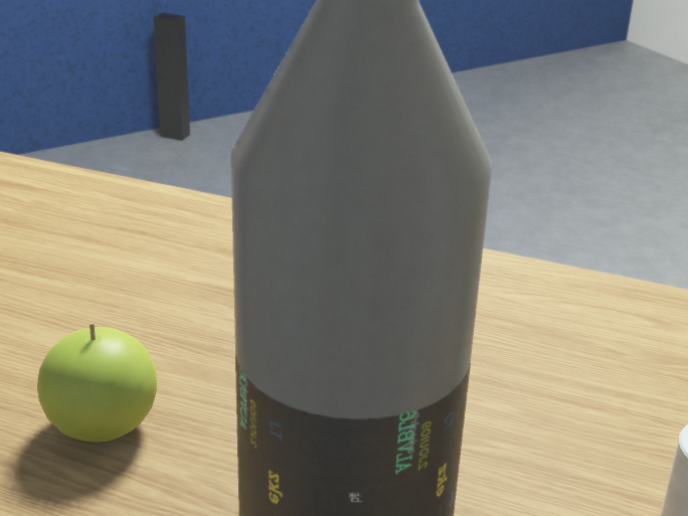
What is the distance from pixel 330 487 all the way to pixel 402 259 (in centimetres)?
9.5

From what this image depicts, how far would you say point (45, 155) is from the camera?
2779 mm

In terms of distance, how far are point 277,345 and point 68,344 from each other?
244mm

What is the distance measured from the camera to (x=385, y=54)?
32.1cm

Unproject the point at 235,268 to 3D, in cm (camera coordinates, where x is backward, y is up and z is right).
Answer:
(-36.7, -0.3, -3.7)

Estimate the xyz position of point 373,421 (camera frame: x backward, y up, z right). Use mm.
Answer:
(-360, -56, 10)

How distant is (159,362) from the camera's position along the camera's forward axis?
65.1cm

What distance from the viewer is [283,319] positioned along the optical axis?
0.349 meters

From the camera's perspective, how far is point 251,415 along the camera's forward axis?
1.255 feet

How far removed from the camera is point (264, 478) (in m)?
0.390

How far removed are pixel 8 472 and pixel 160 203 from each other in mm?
322

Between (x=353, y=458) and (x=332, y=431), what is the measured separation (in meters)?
0.014

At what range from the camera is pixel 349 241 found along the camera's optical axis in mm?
326

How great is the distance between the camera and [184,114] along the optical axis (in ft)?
9.396

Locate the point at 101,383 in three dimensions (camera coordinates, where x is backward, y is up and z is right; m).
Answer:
(-0.551, -0.065, -0.126)

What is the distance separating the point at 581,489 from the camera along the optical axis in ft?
1.846

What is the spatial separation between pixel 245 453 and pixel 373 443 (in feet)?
0.189
